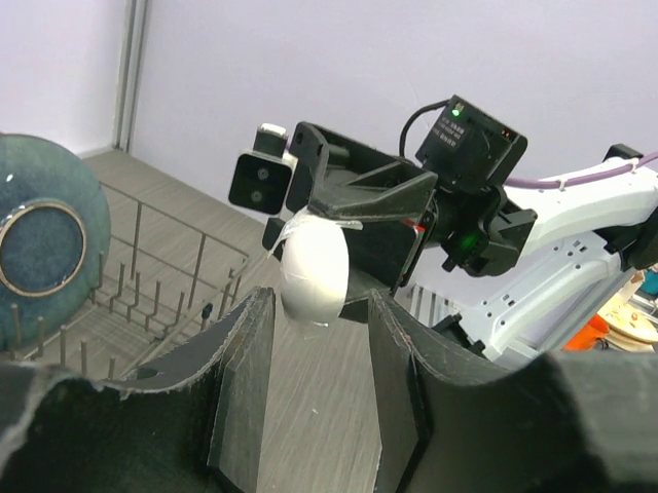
<question>Guess how far the point at (x=589, y=202) is from the lens. Report lengths in centimetres.</question>
<answer>38.5 cm</answer>
<question>Determine whether the point at (x=297, y=406) is located at a distance greater than 25 cm from the camera. (Y/N)</question>
<answer>Y</answer>
<question>Need depth of the point at (x=148, y=214) from the camera. Report lengths in centimetres.</question>
<answer>71.9 cm</answer>
<question>What is the distance between the camera and the point at (x=205, y=76) in centimetres?</question>
<answer>79.4 cm</answer>
<question>Between the point at (x=482, y=215) and the point at (x=353, y=125), which is further from where the shot was taken?</question>
<answer>the point at (x=353, y=125)</answer>
<question>What's the range from the camera to the point at (x=380, y=176) in centimetres?</question>
<answer>21.1 cm</answer>
<question>How far do you reckon the point at (x=297, y=406) is from the point at (x=205, y=76) in centimetres?</question>
<answer>64.5 cm</answer>
<question>how far apart the point at (x=148, y=214) and the point at (x=482, y=215)
Report lengths in centimetres.</question>
<answer>59.9 cm</answer>
